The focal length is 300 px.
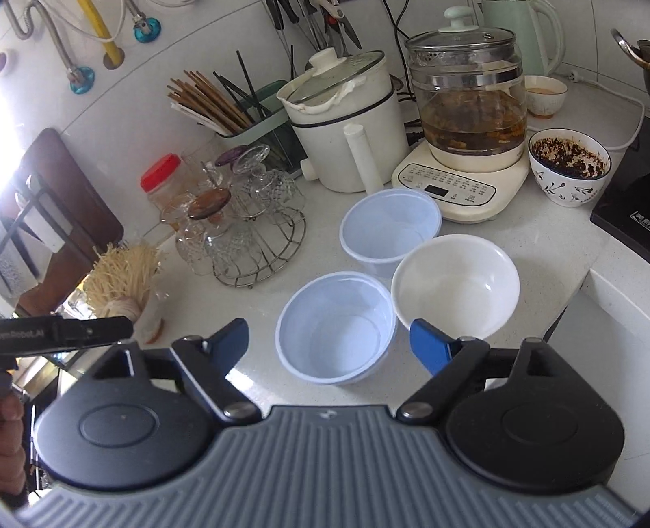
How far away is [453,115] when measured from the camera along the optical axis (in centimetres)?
31.3

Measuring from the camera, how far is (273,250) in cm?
43.9

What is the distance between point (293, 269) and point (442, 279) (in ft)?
0.647

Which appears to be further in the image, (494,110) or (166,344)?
(166,344)

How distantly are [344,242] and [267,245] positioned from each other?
0.532ft

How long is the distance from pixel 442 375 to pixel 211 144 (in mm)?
525

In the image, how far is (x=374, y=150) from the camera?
39.8 centimetres

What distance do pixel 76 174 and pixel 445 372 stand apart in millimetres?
640

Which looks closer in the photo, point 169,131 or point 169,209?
point 169,209

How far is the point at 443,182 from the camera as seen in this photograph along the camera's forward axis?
1.183 ft

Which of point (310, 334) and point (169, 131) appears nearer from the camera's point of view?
point (310, 334)

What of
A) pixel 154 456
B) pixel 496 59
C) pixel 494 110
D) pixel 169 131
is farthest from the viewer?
pixel 169 131

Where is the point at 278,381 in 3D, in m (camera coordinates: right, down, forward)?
(-0.056, 0.139, 0.297)

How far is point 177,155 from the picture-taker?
1.735 feet

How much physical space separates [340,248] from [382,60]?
0.876 feet

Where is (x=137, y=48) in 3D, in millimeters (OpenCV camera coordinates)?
(-359, -380, 377)

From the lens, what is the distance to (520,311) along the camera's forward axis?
0.249 m

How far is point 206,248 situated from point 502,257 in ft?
1.118

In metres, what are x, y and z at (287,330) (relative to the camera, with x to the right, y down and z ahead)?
(-0.042, 0.079, 0.291)

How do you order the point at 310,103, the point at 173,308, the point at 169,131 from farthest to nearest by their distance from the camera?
the point at 169,131, the point at 173,308, the point at 310,103

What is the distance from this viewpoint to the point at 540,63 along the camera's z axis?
43.1cm

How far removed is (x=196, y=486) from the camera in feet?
0.108

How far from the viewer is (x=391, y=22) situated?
22.00 inches
